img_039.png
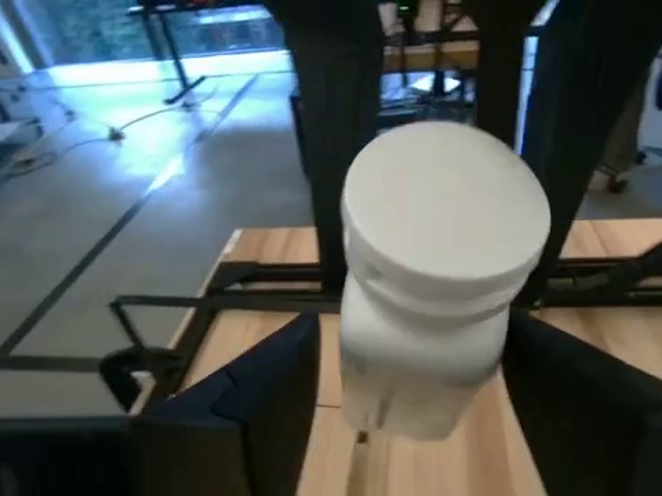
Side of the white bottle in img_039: right.
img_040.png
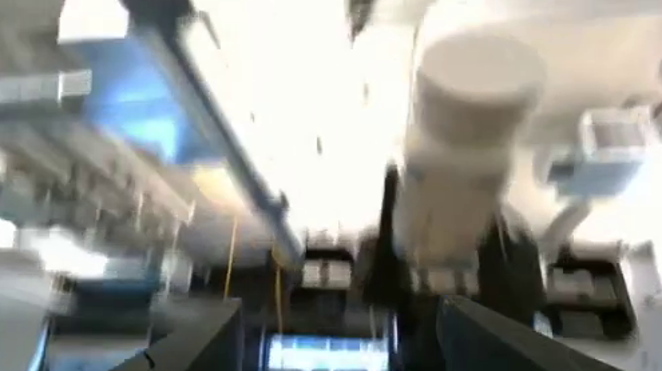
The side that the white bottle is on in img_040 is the right.
